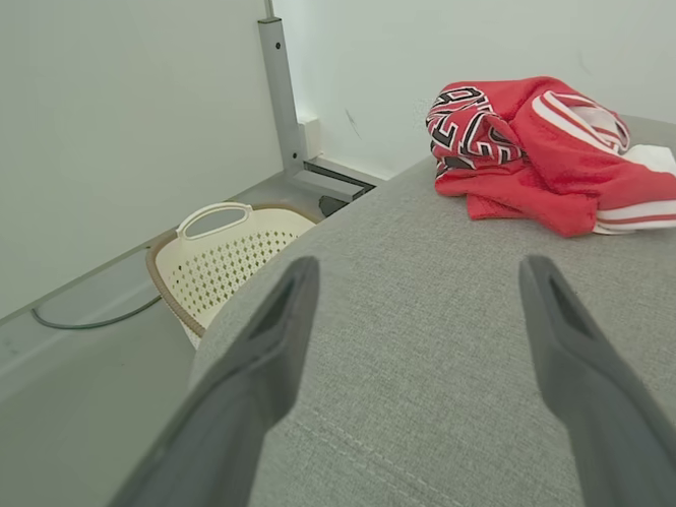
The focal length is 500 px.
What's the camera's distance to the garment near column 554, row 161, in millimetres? About 310 millimetres from the camera.
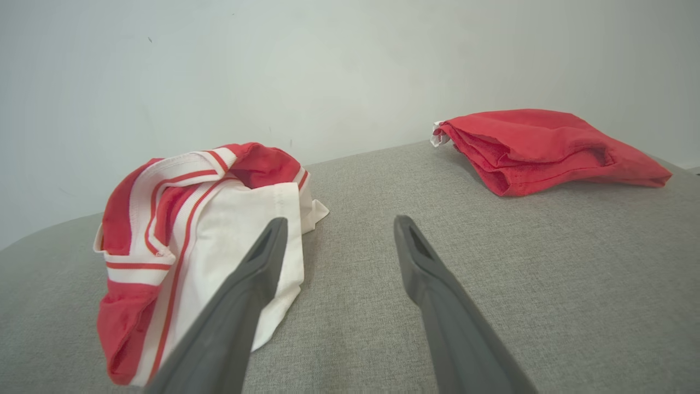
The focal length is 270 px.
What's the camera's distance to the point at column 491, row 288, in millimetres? About 180 millimetres from the camera.
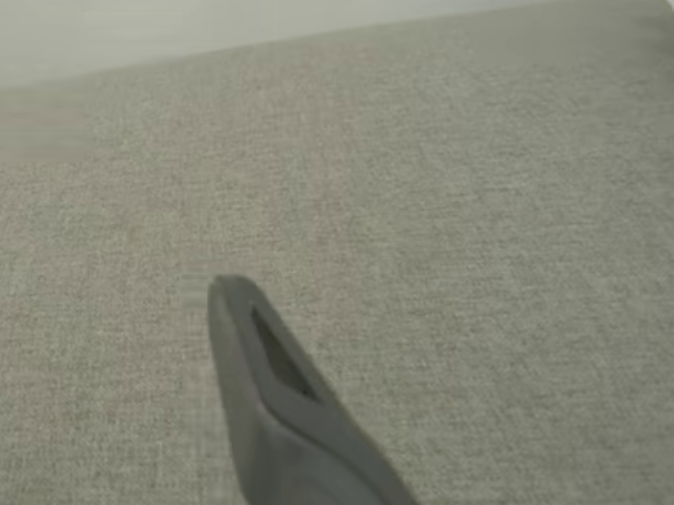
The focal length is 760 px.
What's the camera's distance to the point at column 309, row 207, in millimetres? About 226 millimetres from the camera.
